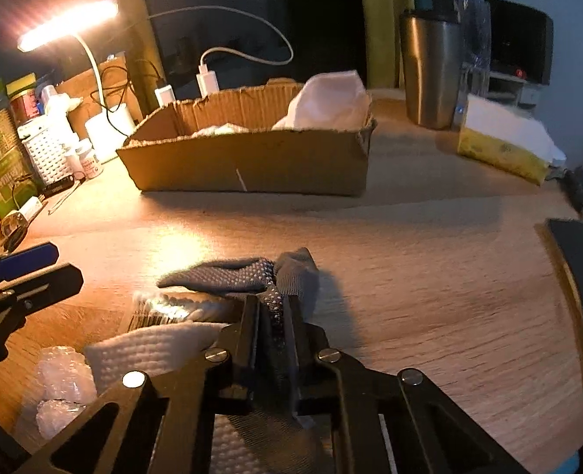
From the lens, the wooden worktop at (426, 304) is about 15.4 cm away.
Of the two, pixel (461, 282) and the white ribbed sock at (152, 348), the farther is pixel (461, 282).
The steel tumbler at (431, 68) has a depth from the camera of 25.5 cm.
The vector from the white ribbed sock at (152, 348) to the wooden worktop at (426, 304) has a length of 16.0 cm.
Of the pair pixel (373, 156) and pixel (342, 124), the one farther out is pixel (373, 156).
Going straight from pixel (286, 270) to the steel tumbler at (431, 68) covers 30.9 cm.
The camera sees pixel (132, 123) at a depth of 41.5 cm.
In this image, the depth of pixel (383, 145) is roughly 29.4 cm.
